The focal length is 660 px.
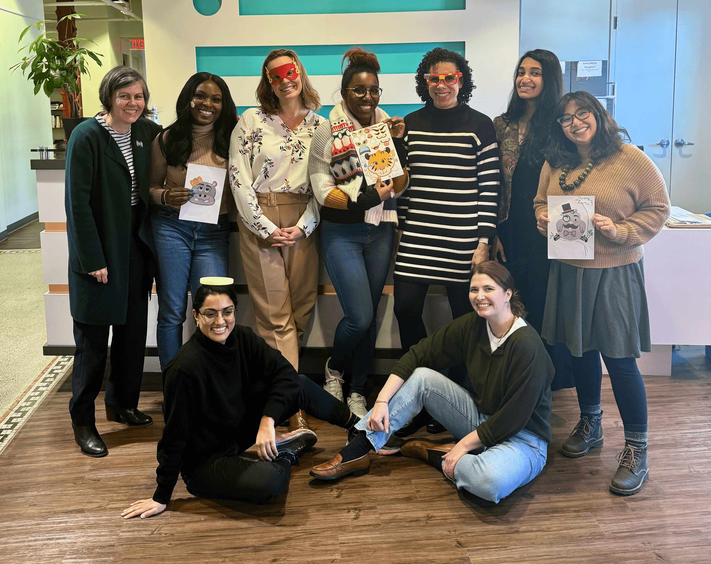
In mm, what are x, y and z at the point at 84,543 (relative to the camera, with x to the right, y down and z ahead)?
(-887, 856, 2150)

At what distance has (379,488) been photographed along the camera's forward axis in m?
2.47

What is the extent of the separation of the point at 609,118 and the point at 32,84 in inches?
334

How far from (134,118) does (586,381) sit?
2144 millimetres

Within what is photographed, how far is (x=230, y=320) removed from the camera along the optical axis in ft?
7.56

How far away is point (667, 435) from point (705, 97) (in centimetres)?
450

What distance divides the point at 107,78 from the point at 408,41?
3.32 meters

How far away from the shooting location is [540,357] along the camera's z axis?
235 cm

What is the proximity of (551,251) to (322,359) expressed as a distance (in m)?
1.35

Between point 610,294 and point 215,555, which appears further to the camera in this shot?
point 610,294

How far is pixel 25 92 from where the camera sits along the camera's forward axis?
852 centimetres

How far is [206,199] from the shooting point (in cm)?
280

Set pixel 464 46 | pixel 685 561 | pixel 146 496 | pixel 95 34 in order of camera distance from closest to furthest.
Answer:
pixel 685 561
pixel 146 496
pixel 464 46
pixel 95 34

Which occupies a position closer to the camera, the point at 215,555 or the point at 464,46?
the point at 215,555

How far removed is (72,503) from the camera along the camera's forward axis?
2.39 metres

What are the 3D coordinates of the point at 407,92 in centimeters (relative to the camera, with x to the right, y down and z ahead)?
(43, -158, 546)

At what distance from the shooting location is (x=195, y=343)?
2.32 metres

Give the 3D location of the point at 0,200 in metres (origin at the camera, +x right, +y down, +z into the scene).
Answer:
(-4.17, -0.95, 7.70)

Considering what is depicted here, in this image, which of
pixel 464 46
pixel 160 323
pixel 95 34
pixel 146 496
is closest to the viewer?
pixel 146 496

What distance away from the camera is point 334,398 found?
2.67 metres

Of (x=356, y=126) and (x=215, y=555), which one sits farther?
(x=356, y=126)

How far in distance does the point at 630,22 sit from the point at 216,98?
4.77 meters

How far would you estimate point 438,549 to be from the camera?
2.10m
